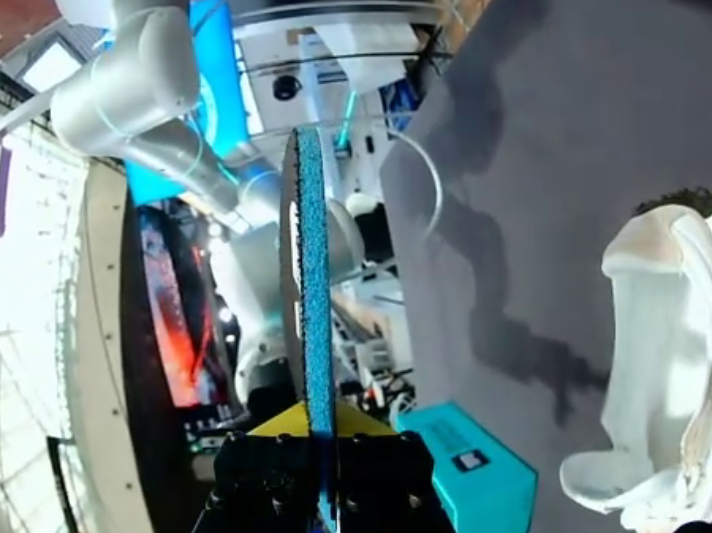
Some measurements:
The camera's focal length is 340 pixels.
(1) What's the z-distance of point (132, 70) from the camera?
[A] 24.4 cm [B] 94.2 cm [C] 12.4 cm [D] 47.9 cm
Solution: [A]
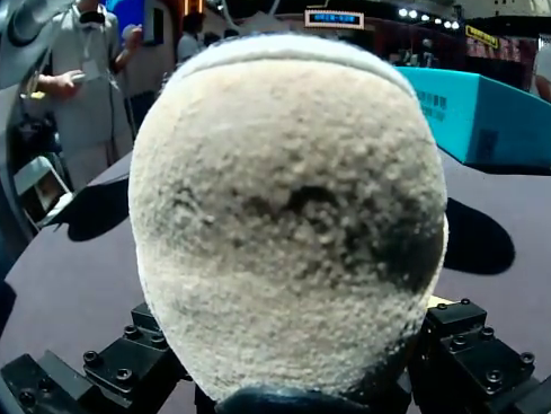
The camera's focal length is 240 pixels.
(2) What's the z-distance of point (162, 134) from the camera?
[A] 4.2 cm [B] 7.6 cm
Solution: [A]
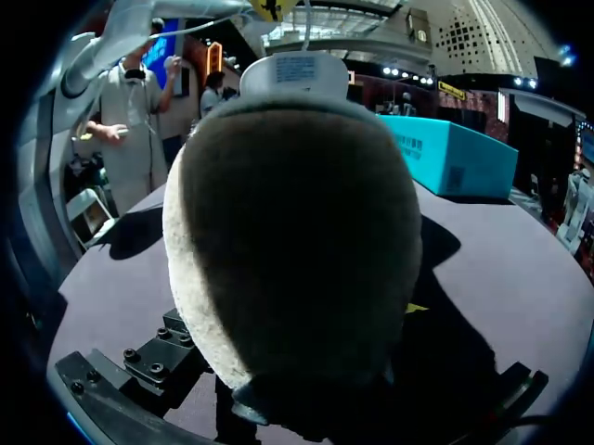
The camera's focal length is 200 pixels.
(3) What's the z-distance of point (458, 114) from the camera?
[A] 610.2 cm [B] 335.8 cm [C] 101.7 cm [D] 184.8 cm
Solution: [B]
